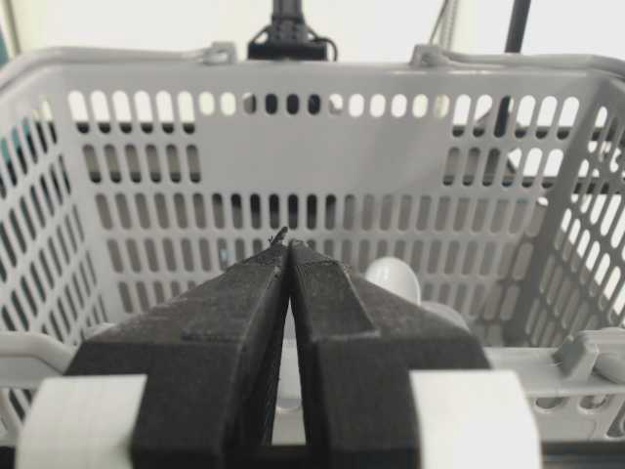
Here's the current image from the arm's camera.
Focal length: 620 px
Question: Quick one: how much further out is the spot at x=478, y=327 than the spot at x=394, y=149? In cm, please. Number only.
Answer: 9.7

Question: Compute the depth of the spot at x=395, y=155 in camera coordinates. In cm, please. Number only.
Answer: 48.0

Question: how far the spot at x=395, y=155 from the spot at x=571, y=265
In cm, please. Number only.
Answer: 16.6

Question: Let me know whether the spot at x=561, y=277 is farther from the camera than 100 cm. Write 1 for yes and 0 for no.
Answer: 0

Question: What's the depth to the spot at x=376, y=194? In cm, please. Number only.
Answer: 50.0

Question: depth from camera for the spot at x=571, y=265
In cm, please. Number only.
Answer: 49.1

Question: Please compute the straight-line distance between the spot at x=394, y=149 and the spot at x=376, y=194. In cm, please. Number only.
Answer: 4.2

